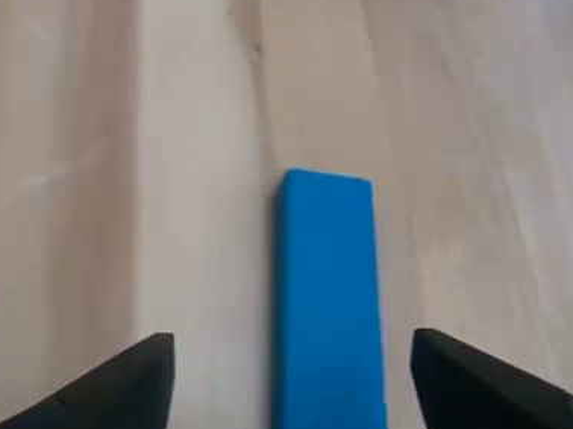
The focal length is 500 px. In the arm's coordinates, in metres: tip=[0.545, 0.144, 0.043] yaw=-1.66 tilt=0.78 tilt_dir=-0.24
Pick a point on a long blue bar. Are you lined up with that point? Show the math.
Long blue bar: at (331, 325)
Spot straight below the gripper: (272, 379)
Error right in the image ≈ 0.017 m
Error up in the image ≈ 0.017 m
Image right, in the arm's axes = (cos(yaw), sin(yaw)) = (cos(-1.66), sin(-1.66)) = (-0.089, -0.996)
Image up, in the arm's axes = (-sin(yaw), cos(yaw)) = (0.996, -0.089)
Move = error right * image right + error up * image up = 0.017 * (-0.089, -0.996) + 0.017 * (0.996, -0.089) = (0.015, -0.018) m
Target = tip + move = (0.545, 0.144) + (0.015, -0.018) = (0.560, 0.126) m
Length of the move = sqrt(0.015^2 + (-0.018)^2) = 0.023 m
Lined up (within 0.02 m)? 0.023 >= 0.02, so no
